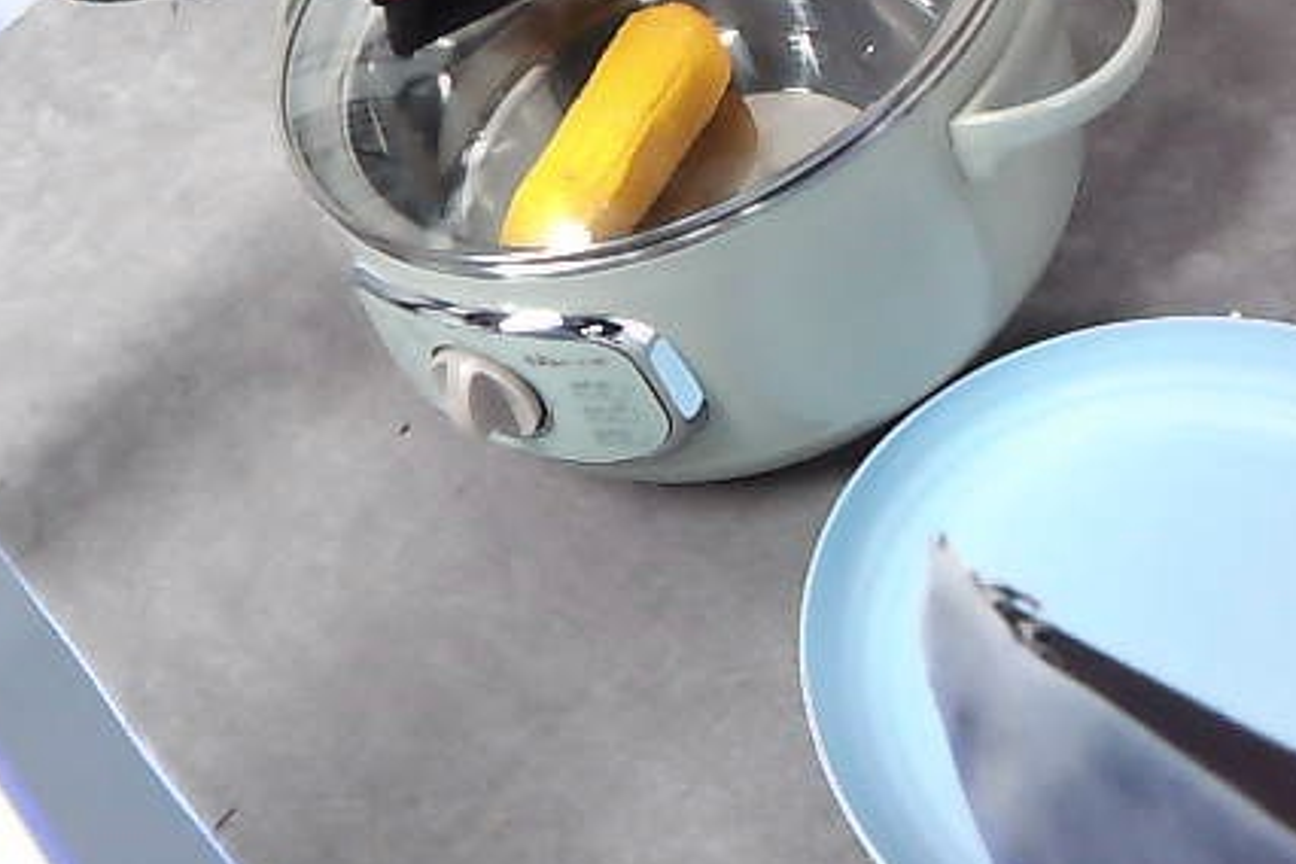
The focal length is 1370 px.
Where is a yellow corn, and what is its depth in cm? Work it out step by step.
Position in the image: (622, 120)
Opposite edges: (570, 107), (673, 172)
Size in the image = √((673 − 570)² + (172 − 107)²) = 122 px
Real size ≈ 4.2 cm
Distance from the camera = focal length × real size / size in the image = 1370 × 4.2 / 122 = 47.2 cm
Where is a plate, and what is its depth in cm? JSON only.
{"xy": [1169, 625], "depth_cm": 37.5}
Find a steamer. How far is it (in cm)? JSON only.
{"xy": [743, 269], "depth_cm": 36.1}
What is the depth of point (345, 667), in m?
0.484
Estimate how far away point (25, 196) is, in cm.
73.6
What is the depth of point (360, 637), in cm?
48.7
